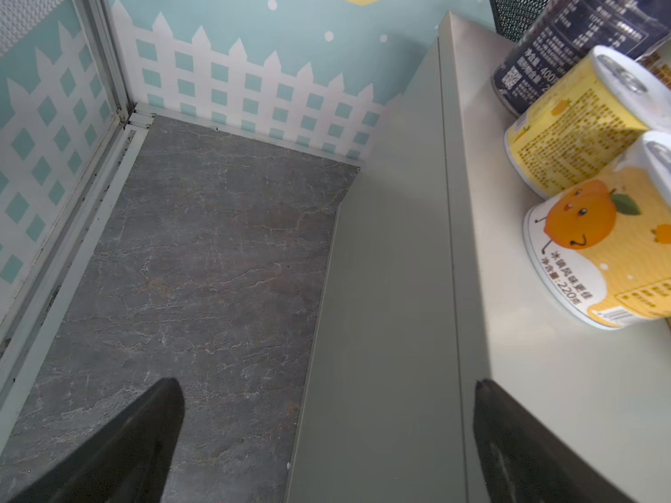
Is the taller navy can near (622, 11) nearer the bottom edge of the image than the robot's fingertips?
no
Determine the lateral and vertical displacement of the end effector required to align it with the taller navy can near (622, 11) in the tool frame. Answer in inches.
7.0 inches to the right and 4.6 inches up
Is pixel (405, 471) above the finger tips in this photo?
no
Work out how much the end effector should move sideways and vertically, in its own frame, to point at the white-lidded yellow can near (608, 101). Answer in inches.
5.9 inches to the right and 2.9 inches up
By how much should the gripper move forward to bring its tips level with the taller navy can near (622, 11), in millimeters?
about 147 millimeters
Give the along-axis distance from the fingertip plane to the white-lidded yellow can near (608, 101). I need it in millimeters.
about 105 millimeters
